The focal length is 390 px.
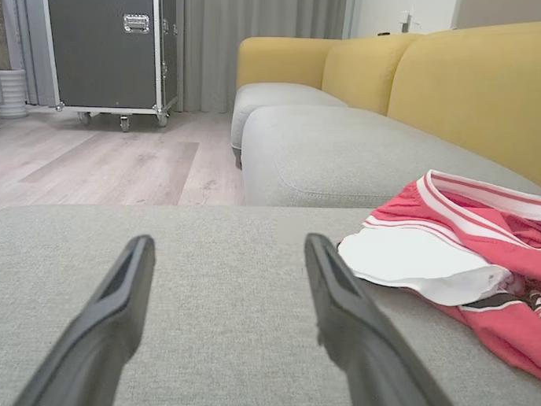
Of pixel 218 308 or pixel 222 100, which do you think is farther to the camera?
pixel 222 100

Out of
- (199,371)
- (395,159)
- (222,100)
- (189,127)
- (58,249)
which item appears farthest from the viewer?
(222,100)

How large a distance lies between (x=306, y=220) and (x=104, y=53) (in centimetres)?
247.6

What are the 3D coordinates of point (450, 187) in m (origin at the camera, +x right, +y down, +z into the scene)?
(0.179, -0.015, 0.405)

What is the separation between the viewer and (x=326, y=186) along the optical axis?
0.74m

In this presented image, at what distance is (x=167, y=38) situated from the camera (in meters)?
2.73

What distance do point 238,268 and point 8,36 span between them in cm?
373.7

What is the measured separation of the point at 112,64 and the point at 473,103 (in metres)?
2.17

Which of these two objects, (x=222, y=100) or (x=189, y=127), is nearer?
(x=189, y=127)

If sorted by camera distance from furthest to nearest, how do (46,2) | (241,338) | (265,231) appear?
(46,2), (265,231), (241,338)

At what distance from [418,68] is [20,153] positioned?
1.97 metres

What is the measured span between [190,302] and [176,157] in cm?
188.3

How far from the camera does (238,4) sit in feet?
11.29

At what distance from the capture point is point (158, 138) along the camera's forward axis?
2492 millimetres

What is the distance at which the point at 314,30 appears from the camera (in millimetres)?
3606

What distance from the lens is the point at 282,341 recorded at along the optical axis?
0.26 m

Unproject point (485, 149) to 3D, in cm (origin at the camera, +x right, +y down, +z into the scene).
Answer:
(57.2, -14.3, 109.1)

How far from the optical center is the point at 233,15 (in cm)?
346.7

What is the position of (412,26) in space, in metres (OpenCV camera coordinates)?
(0.787, -0.986, 2.257)

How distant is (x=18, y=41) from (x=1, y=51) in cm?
51.7

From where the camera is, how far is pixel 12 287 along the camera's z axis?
294 mm

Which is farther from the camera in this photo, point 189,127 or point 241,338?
point 189,127

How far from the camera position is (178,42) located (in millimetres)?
3455
